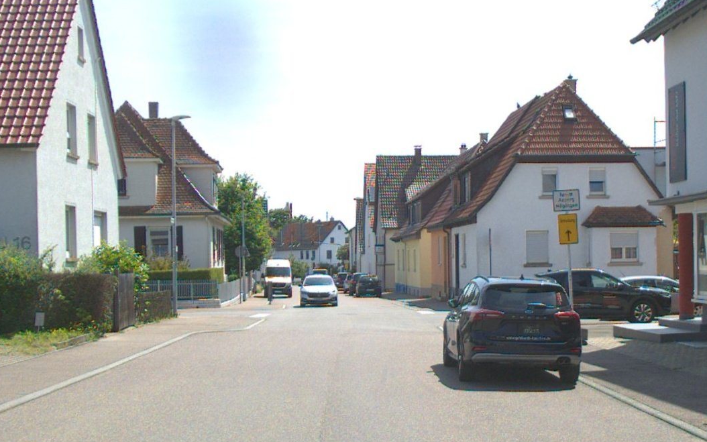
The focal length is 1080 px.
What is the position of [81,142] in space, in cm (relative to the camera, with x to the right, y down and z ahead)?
(-771, -210, 3145)

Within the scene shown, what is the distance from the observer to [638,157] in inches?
2025

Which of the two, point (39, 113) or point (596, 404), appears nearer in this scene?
point (596, 404)

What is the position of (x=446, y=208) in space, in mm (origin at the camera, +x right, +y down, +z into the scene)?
(4938, -607, 57530)

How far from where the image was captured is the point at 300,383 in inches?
612

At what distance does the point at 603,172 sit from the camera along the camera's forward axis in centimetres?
4708

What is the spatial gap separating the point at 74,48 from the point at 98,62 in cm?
263

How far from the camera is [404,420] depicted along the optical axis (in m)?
11.6

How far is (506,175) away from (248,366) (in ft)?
96.3

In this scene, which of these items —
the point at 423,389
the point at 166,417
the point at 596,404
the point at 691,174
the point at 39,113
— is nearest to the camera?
the point at 166,417

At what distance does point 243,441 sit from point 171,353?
12040mm

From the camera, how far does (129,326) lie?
1113 inches

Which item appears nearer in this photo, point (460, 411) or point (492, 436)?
point (492, 436)

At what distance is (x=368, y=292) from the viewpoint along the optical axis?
72.5 meters

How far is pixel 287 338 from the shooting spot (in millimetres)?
26483

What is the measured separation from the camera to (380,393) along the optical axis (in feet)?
46.7

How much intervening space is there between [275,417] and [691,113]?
47.0ft

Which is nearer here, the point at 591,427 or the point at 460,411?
the point at 591,427

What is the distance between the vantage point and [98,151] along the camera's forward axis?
33.4m

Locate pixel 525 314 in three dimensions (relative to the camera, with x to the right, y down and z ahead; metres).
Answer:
(2.44, 1.25, 15.17)

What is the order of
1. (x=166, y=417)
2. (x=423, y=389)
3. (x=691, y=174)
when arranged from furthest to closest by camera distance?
(x=691, y=174) > (x=423, y=389) > (x=166, y=417)

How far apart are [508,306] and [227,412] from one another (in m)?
4.67

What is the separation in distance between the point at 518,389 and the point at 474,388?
607 millimetres
